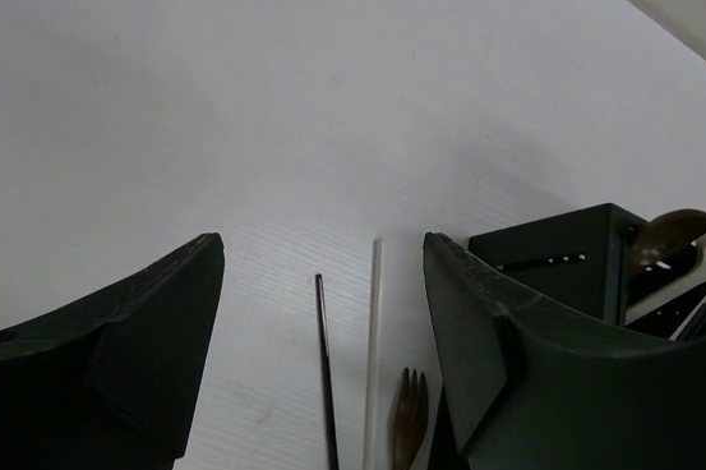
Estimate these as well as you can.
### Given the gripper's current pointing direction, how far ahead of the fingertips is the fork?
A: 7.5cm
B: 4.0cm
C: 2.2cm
C

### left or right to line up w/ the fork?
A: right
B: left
A

